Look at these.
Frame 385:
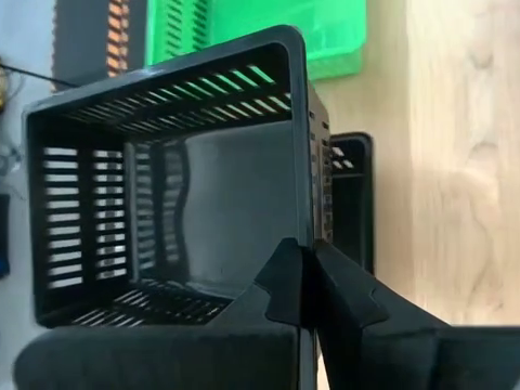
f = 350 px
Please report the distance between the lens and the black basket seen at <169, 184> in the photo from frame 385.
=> around 20.1 cm
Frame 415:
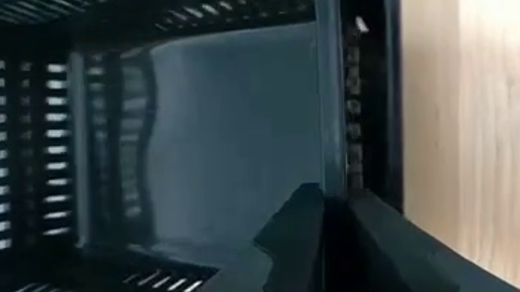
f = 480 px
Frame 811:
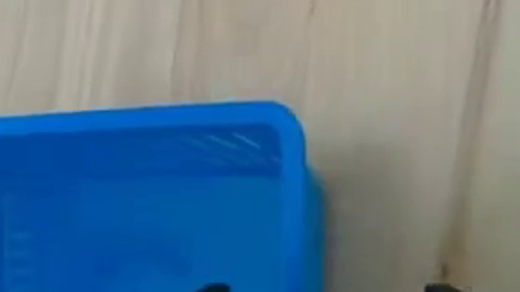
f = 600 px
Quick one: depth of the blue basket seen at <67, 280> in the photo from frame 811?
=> around 21.1 cm
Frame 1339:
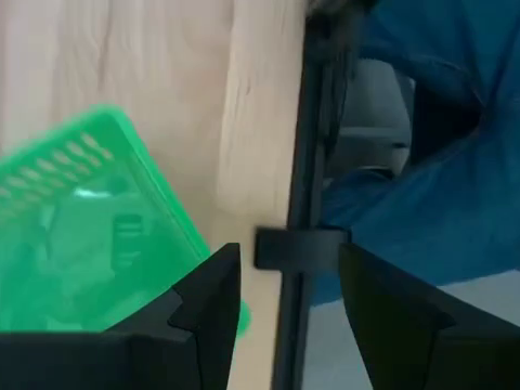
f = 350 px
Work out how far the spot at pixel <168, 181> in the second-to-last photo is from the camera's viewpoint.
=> around 19.8 cm
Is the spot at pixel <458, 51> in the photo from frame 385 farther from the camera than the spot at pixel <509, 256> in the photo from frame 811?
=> yes
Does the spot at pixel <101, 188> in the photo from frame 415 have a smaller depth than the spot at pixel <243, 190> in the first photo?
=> no
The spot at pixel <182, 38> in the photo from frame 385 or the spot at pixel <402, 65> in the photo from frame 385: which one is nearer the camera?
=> the spot at pixel <402, 65> in the photo from frame 385
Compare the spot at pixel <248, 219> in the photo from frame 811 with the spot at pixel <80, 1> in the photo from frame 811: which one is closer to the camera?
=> the spot at pixel <248, 219> in the photo from frame 811
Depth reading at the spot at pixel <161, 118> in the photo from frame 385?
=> around 17.6 cm
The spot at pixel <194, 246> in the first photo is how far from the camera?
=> around 19.3 cm
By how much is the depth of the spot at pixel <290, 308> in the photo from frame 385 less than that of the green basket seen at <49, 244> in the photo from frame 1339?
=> 12.1 cm
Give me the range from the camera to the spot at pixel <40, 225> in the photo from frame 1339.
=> around 18.5 cm
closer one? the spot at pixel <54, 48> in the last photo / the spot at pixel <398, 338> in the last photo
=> the spot at pixel <398, 338> in the last photo
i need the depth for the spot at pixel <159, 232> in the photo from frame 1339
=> around 19.8 cm
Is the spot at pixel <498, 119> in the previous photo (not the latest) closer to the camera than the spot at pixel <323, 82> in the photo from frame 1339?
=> yes
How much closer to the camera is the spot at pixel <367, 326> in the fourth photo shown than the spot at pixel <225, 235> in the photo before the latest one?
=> 10.7 cm
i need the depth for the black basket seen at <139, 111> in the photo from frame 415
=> around 19.7 cm
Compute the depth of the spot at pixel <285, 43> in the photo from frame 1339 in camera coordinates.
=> around 21.1 cm
